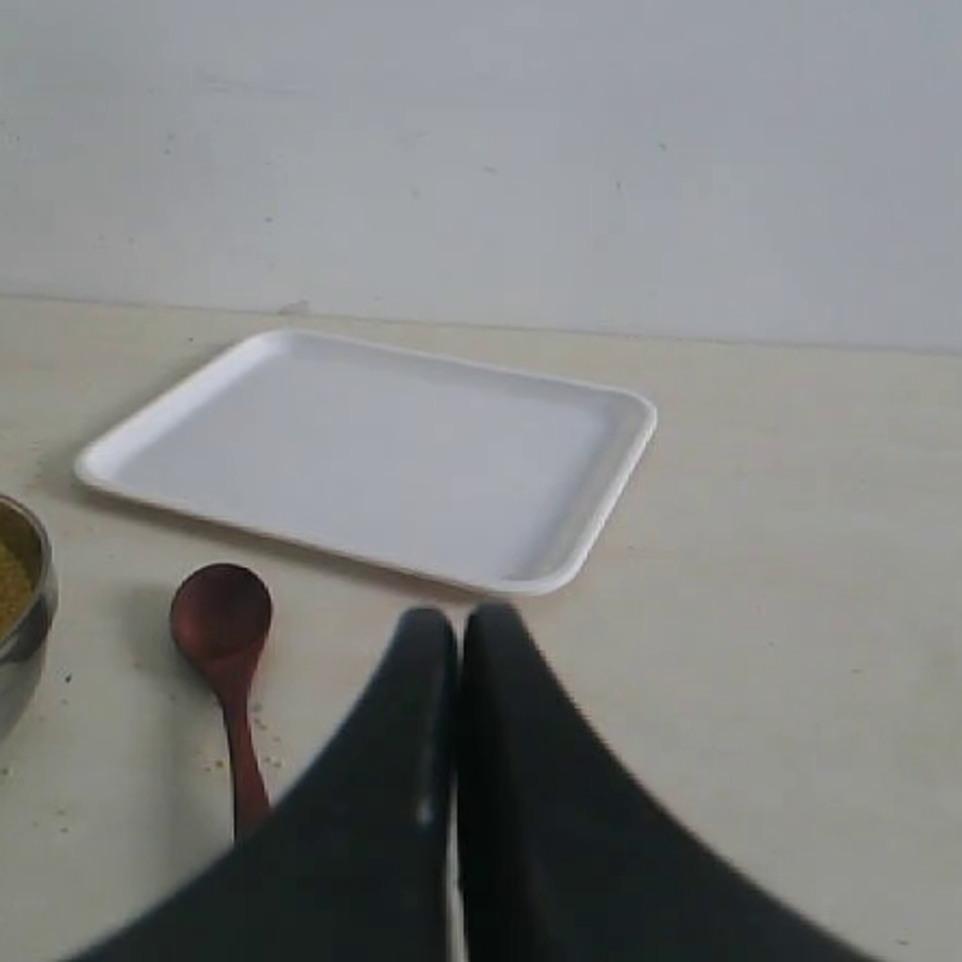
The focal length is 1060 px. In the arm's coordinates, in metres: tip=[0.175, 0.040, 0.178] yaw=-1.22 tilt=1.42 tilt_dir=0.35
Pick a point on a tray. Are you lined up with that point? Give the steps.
Tray: pixel (458, 473)
Going straight down, the gripper lands: below the image
Gap right in the image ≈ -0.004 m
Gap up in the image ≈ 0.359 m
Image right, in the arm's axes = (cos(yaw), sin(yaw)) = (cos(-1.22), sin(-1.22)) = (0.344, -0.939)
Image up, in the arm's axes = (-sin(yaw), cos(yaw)) = (0.939, 0.344)
Move = gap right × image right + gap up × image up = -0.004 × (0.344, -0.939) + 0.359 × (0.939, 0.344) = (0.336, 0.127) m
Target = tip + move = (0.175, 0.040) + (0.336, 0.127) = (0.511, 0.167) m
Length of the move = √(0.336² + 0.127²) = 0.359 m
Lined up (within 0.02 m)? 0.359 ≥ 0.02, so no
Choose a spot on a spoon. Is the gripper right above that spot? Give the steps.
Spoon: pixel (222, 605)
Going straight down, the gripper lands: below the image
Gap right in the image ≈ -0.099 m
Gap up in the image ≈ 0.246 m
Image right, in the arm's axes = (cos(yaw), sin(yaw)) = (cos(-1.22), sin(-1.22)) = (0.344, -0.939)
Image up, in the arm's axes = (-sin(yaw), cos(yaw)) = (0.939, 0.344)
Move = gap right × image right + gap up × image up = -0.099 × (0.344, -0.939) + 0.246 × (0.939, 0.344) = (0.197, 0.178) m
Target = tip + move = (0.175, 0.040) + (0.197, 0.178) = (0.372, 0.218) m
Length of the move = √(0.197² + 0.178²) = 0.266 m
Lined up (within 0.02 m)? 0.266 ≥ 0.02, so no
